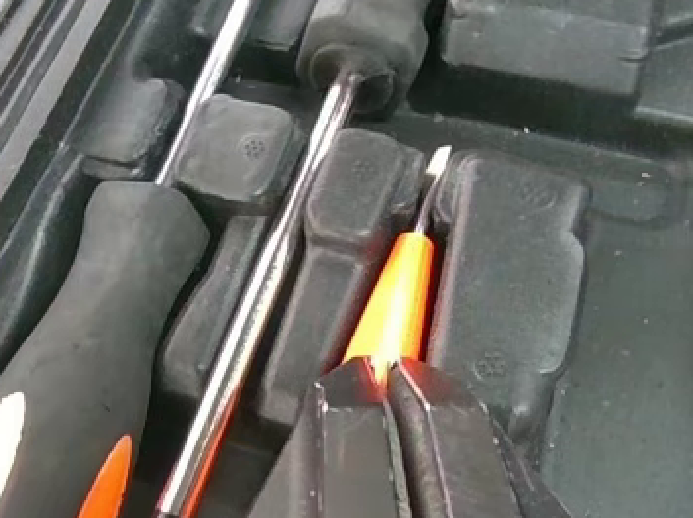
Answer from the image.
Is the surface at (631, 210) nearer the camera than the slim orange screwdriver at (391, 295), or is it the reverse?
The slim orange screwdriver at (391, 295)

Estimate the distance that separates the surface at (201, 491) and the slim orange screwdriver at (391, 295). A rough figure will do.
38 mm

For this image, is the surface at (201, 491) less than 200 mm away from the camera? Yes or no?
Yes

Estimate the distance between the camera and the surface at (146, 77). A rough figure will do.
134 mm

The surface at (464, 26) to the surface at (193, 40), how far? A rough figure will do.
48 mm

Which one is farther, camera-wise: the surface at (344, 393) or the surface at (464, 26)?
The surface at (464, 26)

